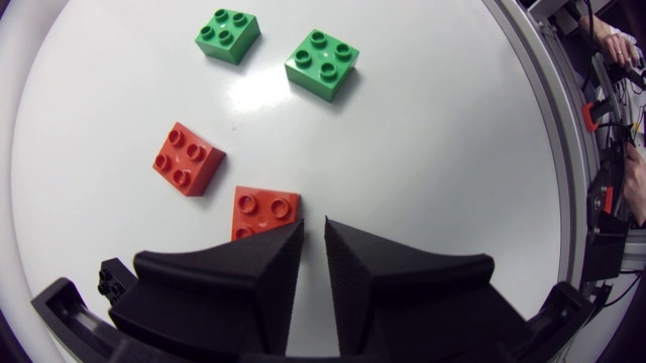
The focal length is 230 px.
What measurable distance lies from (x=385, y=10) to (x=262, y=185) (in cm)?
15.7

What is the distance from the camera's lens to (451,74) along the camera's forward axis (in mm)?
136

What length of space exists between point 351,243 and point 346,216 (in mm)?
38

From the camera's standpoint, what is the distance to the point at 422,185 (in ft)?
0.419

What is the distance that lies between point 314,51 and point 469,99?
116 mm

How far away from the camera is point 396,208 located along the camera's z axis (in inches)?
4.97

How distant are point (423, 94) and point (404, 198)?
6.9 cm

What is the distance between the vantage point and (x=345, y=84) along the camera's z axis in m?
0.135

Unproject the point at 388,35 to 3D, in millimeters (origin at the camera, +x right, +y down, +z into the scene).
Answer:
(54, -92, 139)

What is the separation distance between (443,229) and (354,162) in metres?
0.073

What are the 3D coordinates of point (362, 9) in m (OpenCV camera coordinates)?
(0.038, -0.117, 0.142)

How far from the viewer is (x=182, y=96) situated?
135 mm

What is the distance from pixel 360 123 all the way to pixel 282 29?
86 millimetres

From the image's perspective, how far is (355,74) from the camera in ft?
0.445

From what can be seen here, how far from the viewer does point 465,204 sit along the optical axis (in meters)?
0.126

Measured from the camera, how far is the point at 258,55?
0.138 meters

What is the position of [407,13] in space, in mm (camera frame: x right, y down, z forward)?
(76, -120, 143)

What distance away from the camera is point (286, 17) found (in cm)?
14.1
